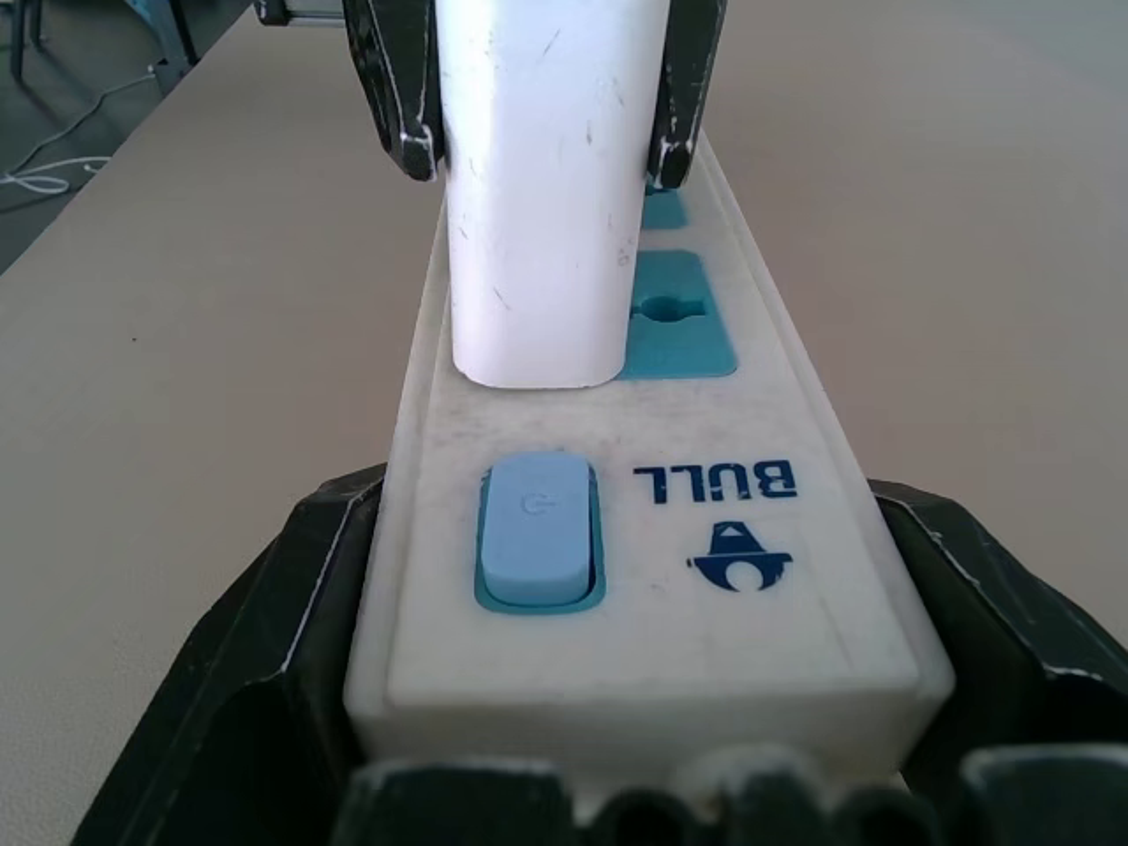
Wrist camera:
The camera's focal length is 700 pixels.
Could you work out how the power strip at column 702, row 660 must move to reach the pale blue switch at column 534, row 538, in terms of the camera's left/right, up/down and forward/back? Report lengths in inches.
left 0.6; up 0.4; forward 0.2
Is the pale blue switch at column 534, row 538 less than 1 in in width?
Yep.
